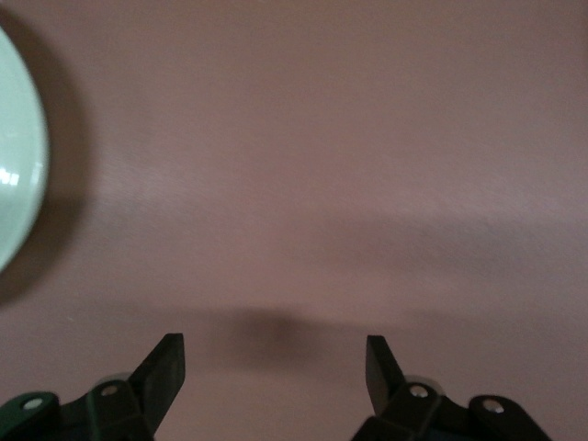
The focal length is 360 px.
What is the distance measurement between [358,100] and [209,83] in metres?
0.088

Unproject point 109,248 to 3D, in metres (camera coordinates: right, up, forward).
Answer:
(-0.111, -0.014, 0.209)

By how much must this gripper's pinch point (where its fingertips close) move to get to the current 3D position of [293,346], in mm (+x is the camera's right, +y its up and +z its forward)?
(8, -11, 47)

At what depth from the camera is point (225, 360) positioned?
21.2 centimetres

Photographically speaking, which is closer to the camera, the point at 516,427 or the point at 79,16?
the point at 516,427

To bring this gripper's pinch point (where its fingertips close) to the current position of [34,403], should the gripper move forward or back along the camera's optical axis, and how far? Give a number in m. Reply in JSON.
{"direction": "back", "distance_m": 0.066}

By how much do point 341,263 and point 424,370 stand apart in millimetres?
82

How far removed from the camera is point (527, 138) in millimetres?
208

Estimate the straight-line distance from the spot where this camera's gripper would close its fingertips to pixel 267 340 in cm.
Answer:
4.8

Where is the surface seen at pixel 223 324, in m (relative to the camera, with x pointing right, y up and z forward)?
(-0.043, -0.060, 0.211)

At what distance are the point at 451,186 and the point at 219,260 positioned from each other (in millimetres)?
144

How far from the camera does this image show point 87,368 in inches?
8.34

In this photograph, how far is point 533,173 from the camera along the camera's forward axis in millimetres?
209

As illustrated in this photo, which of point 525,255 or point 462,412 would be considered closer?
point 462,412

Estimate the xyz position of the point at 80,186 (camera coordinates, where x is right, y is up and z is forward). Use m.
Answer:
(-0.127, 0.023, 0.208)

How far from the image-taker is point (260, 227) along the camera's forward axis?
0.209 metres

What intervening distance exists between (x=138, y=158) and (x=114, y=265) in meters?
0.065

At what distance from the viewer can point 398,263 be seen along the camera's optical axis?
210mm

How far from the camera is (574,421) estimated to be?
21.3 centimetres

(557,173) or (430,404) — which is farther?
(557,173)

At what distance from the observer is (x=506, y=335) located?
0.212 metres

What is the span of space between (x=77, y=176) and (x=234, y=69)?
0.112 meters

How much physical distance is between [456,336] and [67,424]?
0.196 m

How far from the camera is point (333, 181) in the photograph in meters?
0.209

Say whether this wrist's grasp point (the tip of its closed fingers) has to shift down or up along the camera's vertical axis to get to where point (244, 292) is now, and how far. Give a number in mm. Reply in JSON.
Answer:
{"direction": "up", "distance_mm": 22}
